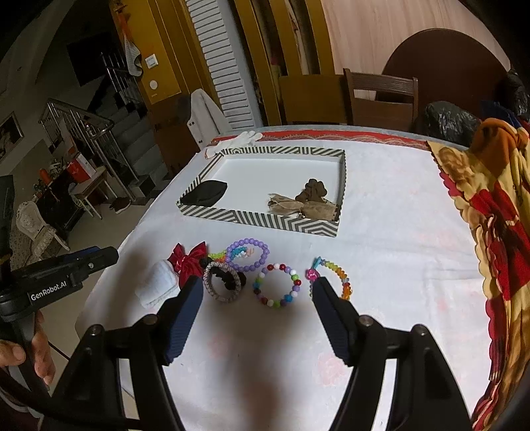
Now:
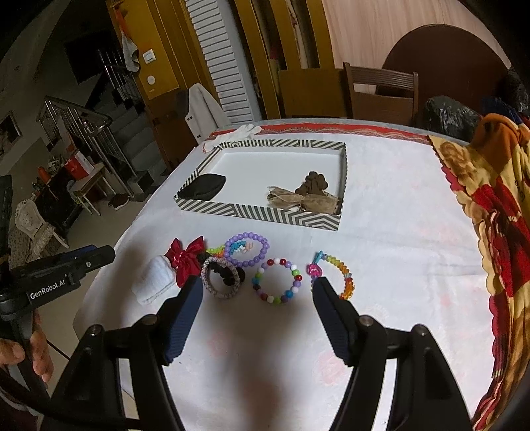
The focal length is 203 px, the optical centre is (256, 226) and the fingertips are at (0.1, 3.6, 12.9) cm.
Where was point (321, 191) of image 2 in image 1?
[320, 198]
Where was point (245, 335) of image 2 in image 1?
[245, 337]
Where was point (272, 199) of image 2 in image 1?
[272, 205]
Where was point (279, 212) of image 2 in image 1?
[279, 218]
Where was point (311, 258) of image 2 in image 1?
[309, 263]
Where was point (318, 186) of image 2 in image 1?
[318, 193]
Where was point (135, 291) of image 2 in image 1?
[138, 294]
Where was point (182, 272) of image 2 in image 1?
[184, 276]
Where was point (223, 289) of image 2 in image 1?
[225, 293]
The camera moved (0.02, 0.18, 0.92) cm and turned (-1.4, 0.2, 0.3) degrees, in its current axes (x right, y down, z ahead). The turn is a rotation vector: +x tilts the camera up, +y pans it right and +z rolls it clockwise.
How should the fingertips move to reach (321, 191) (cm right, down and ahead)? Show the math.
Same point in image 1: (320, 198)
Lens distortion: small
Without the rotation = (320, 198) rotated by (1.4, -0.2, -0.3) degrees = (319, 193)
Disparity in x = 319 − 321 = -2 px, too small to triangulate
Estimated depth ≈ 33.9 cm
Right of the camera ≈ 11.4 cm
Down from the camera ≈ -6.1 cm
From the fingertips = (right, down, depth) − fingertips = (11.4, -6.1, 33.9) − (0.1, 3.6, 12.9) = (11.3, -9.7, 21.0) cm
Between the fingers? no
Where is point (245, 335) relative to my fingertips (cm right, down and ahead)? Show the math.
Same point in image 1: (245, 337)
Lens distortion: too large to triangulate
Estimated depth ≈ 23.4 cm
Right of the camera ≈ -1.3 cm
Down from the camera ≈ 14.0 cm
From the fingertips = (right, down, depth) − fingertips = (-1.3, 14.0, 23.4) − (0.1, 3.6, 12.9) = (-1.4, 10.4, 10.5) cm
Between the fingers? no
